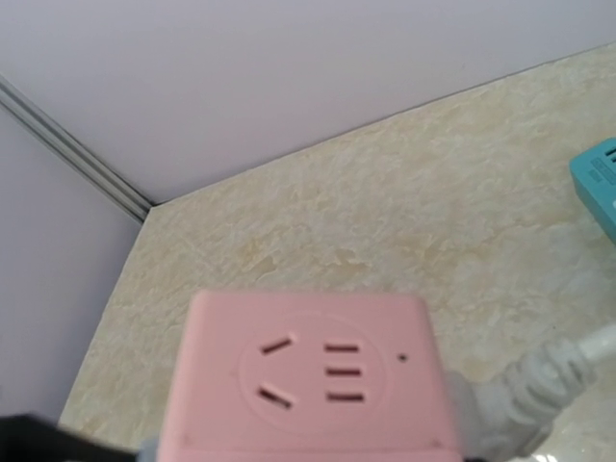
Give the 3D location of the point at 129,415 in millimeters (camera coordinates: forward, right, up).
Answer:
(551, -209, -221)

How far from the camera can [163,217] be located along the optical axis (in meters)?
0.81

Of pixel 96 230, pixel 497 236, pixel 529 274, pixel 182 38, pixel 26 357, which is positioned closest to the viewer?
pixel 529 274

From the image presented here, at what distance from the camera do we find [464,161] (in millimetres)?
477

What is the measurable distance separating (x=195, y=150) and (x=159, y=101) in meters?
0.10

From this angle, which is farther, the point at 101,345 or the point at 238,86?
the point at 101,345

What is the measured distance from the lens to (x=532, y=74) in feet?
1.61

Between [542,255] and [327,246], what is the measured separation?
0.745ft

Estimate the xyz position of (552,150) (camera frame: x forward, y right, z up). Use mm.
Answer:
(418, 229, 74)

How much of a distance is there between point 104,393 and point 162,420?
0.15m

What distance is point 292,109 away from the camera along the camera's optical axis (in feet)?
2.08

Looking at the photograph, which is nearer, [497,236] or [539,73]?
[497,236]

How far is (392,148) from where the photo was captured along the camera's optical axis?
0.56 meters

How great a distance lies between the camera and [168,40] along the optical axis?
587 mm

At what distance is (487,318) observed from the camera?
1.196ft

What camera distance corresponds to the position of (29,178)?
0.73 meters

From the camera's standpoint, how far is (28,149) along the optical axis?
739 mm

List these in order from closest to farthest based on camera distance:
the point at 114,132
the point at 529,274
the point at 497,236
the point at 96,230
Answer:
the point at 529,274, the point at 497,236, the point at 114,132, the point at 96,230

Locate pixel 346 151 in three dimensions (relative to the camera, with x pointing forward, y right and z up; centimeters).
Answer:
(60.8, 5.4, 10.0)

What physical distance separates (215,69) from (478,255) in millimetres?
404

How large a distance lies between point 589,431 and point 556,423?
0.072 ft

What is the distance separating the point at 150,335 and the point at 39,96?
0.43 m
